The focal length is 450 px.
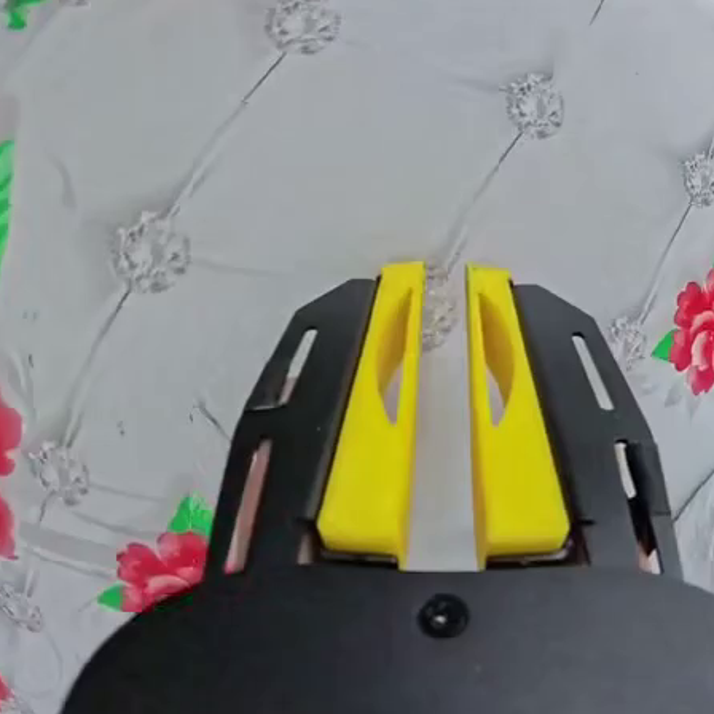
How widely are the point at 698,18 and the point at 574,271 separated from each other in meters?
0.189

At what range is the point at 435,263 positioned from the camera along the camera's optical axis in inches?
6.98

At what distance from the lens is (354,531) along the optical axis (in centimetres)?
6.9

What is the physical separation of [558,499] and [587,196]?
16.4 centimetres

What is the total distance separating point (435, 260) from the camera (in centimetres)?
17.7

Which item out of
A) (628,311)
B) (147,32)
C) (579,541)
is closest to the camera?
(579,541)

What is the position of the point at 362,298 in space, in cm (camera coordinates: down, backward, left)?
(-1.4, -10.6, -0.1)

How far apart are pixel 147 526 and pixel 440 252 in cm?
17.8

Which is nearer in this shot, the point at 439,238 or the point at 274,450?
the point at 274,450

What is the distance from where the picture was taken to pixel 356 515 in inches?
2.77

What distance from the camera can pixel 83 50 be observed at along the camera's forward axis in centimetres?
14.4

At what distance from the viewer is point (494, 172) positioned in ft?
0.561

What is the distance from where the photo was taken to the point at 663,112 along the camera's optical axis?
0.559 ft

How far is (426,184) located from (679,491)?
0.231m

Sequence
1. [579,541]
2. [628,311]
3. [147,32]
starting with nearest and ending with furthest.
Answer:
[579,541]
[147,32]
[628,311]

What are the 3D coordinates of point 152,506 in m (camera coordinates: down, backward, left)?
(0.068, -0.188, 0.092)

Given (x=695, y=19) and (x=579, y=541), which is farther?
(x=695, y=19)

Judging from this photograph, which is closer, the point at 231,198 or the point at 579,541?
the point at 579,541

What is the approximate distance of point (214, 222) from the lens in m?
0.166

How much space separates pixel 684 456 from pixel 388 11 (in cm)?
28.3

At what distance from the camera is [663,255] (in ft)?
0.613

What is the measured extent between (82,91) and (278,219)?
10.3 centimetres

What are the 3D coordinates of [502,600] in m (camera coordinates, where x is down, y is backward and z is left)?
(0.032, -0.053, -0.017)
